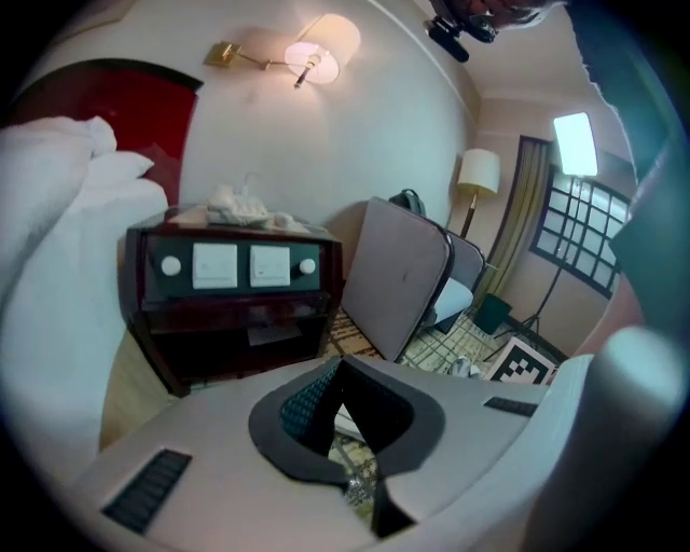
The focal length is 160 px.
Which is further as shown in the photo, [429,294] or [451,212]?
[451,212]

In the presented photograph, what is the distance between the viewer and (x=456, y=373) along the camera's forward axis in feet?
2.168

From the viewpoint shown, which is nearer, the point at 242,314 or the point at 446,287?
the point at 242,314

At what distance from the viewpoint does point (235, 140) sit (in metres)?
0.491

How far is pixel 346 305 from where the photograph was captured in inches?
39.17

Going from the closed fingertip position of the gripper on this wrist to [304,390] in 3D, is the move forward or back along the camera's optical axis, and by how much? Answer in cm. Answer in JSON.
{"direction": "back", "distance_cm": 4.7}

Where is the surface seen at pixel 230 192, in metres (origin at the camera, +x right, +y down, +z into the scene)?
(-0.300, -0.215, 0.366)

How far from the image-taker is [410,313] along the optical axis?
24.05 inches

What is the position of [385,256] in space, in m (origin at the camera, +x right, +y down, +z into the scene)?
(0.200, -0.073, 0.730)

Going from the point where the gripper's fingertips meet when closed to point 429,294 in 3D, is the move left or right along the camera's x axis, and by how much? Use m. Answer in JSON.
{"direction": "right", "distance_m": 0.310}

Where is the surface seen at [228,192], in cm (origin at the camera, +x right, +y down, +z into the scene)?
(-29.4, -20.6, 35.0)

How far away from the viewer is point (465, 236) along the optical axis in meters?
1.502

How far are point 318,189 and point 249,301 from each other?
0.686 m

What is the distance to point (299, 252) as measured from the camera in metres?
0.390

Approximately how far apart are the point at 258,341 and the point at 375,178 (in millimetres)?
1066

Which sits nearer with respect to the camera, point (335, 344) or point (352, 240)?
point (335, 344)

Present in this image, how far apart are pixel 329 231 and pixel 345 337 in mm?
603

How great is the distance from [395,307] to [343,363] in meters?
0.628

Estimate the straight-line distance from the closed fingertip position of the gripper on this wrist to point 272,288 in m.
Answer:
0.291

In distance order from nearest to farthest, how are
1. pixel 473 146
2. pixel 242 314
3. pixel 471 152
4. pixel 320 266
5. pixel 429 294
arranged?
pixel 242 314 < pixel 320 266 < pixel 429 294 < pixel 471 152 < pixel 473 146

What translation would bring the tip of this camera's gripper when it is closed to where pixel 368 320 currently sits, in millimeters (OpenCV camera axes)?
(130, 199, 712)

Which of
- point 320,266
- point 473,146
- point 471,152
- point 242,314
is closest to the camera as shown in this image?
point 242,314

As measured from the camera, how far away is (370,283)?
2.680 ft

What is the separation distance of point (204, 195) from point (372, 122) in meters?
0.959

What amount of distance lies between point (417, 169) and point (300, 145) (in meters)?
0.944

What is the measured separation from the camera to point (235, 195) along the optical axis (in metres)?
0.409

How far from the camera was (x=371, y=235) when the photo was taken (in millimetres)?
815
